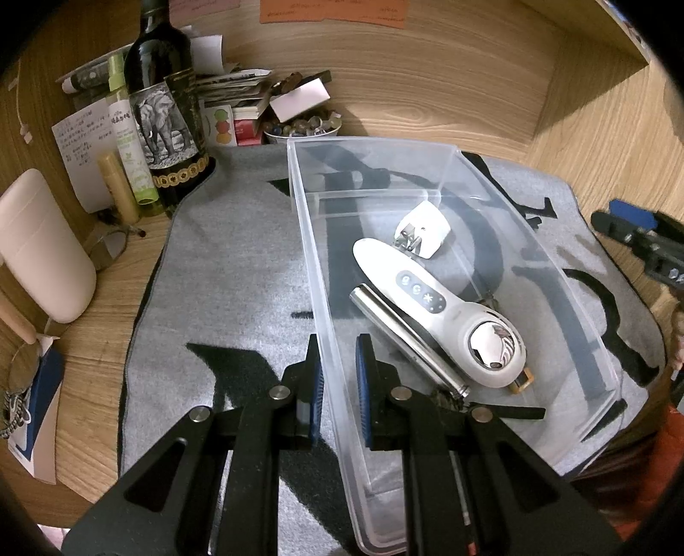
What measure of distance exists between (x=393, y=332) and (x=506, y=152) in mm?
497

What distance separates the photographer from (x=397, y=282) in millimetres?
180

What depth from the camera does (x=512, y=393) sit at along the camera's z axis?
14.8cm

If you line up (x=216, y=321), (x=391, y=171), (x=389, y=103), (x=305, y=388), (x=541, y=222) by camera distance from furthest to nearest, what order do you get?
1. (x=389, y=103)
2. (x=541, y=222)
3. (x=391, y=171)
4. (x=216, y=321)
5. (x=305, y=388)

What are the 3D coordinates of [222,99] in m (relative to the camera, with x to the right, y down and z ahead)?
(-0.135, -0.198, 0.221)

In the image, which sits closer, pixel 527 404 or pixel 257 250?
pixel 527 404

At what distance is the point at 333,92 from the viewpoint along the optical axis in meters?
0.329

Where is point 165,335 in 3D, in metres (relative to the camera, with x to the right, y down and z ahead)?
(-0.132, 0.044, 0.160)

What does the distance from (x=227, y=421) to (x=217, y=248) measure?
181mm

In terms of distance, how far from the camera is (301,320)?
0.179 meters

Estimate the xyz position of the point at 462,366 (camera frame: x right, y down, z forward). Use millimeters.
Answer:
(70, 53, 136)

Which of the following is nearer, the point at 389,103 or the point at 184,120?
the point at 184,120

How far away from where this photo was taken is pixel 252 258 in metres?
0.211

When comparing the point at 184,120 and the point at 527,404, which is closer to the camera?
the point at 527,404

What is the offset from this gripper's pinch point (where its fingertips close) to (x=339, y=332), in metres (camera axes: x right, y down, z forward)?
(-0.002, 0.003, 0.044)

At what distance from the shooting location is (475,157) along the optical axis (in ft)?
1.190

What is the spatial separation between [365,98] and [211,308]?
36.9 centimetres

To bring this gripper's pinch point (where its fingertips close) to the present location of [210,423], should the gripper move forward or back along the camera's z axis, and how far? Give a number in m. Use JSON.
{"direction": "back", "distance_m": 0.070}

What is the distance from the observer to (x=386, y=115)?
366mm

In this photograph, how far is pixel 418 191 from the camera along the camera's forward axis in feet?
0.838

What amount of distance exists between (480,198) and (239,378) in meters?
0.229

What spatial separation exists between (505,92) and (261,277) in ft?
1.660

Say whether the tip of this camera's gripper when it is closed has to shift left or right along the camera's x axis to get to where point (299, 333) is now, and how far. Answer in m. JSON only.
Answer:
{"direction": "left", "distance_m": 0.029}

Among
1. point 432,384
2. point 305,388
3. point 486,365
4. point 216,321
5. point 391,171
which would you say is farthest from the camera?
point 391,171

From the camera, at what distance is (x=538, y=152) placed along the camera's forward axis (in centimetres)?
38.0

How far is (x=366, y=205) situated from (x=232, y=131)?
185mm

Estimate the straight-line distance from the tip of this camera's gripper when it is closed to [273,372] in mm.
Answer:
55
